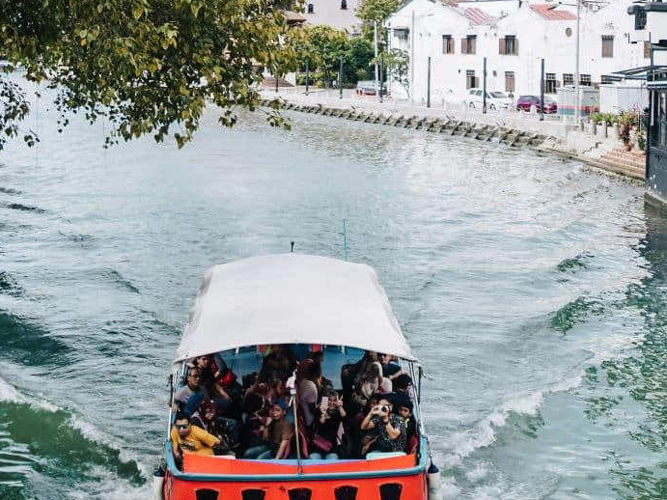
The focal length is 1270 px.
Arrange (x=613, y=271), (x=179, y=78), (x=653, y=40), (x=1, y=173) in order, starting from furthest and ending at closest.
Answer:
(x=1, y=173), (x=653, y=40), (x=613, y=271), (x=179, y=78)

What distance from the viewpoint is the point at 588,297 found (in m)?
28.4

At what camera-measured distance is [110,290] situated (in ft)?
94.5

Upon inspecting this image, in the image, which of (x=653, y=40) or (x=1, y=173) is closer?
(x=653, y=40)

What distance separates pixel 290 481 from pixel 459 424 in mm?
6261

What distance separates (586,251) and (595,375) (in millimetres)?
12867

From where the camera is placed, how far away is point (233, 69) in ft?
64.6

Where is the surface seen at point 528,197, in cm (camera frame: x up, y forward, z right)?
(190, 4606, 706)

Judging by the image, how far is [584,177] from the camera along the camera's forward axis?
2054 inches

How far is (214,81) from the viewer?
1944cm

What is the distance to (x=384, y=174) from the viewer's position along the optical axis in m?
53.7

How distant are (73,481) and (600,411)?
327 inches

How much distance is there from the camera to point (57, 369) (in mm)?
22068

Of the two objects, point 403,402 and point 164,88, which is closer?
point 403,402

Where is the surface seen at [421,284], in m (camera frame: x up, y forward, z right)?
(-0.81, 30.03, 2.08)

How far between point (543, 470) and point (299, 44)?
831cm

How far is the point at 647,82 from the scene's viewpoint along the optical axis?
138 feet

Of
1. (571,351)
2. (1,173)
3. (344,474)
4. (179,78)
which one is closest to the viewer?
(344,474)

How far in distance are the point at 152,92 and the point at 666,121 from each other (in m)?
25.8

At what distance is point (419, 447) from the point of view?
14.4m

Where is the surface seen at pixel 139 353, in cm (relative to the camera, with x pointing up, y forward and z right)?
(-191, 2325, -357)

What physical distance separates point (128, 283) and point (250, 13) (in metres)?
11.4

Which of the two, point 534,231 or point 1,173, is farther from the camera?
point 1,173
